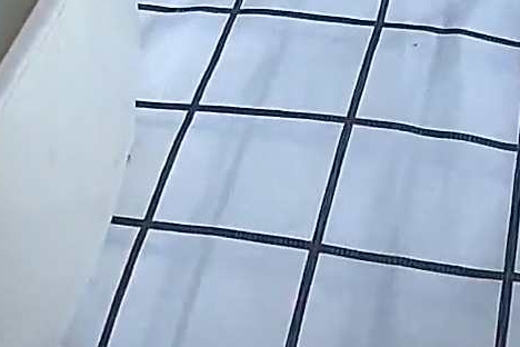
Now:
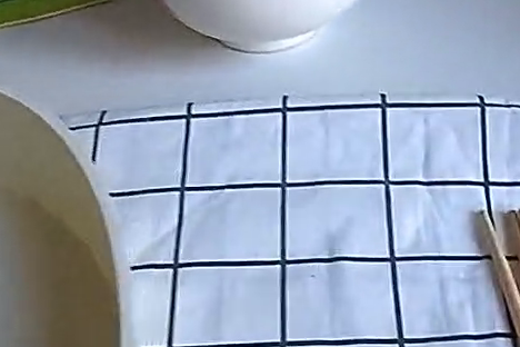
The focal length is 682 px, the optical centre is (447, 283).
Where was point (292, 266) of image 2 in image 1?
[390, 30]
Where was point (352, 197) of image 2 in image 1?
out of view
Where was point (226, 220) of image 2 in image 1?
out of view
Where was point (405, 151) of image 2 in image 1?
out of view
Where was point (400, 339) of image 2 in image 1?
out of view
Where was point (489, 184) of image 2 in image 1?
out of view
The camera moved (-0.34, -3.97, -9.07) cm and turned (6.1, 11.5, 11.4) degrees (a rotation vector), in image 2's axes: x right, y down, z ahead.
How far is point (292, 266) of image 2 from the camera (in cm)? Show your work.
In image 1: (390, 30)
Lens distortion: too large to triangulate
Depth by eye ≈ 28.5 cm
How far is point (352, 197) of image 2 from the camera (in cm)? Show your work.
In image 1: out of view, so can't triangulate
Depth by eye ≈ 30.4 cm
